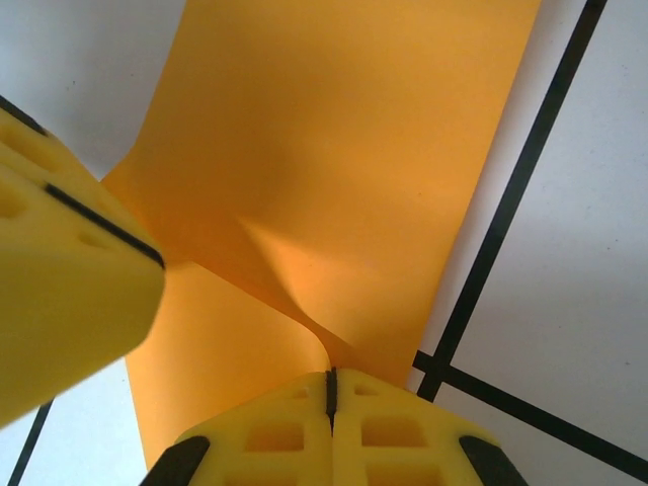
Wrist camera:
Prompt: How far away does the spot at <533, 459> sit from the point where this was shot? (Unit: cm)
Response: About 8.2 centimeters.

Prompt: From this vantage point, how far off is the spot at <345, 150>? (Unit: cm)
Response: About 10.0 centimeters.

Prompt: Tell me: the spot at <117, 452> or the spot at <626, 460>, which is nearer the camera?
Response: The spot at <626, 460>.

Prompt: What's the z-distance of the spot at <504, 74> from the camera? (Unit: cm)
Response: About 9.0 centimeters.

Prompt: i need the depth for the spot at <380, 414>
(Unit: cm)
Response: About 7.0 centimeters.

Prompt: Tell me how far into the scene the spot at <467, 305> sits, measured from the camera. (Unit: cm)
Response: About 8.9 centimeters.

Prompt: How long would a straight line from the spot at <380, 414> to the spot at <467, 305> be? (Unit: cm)
Response: About 3.3 centimeters.

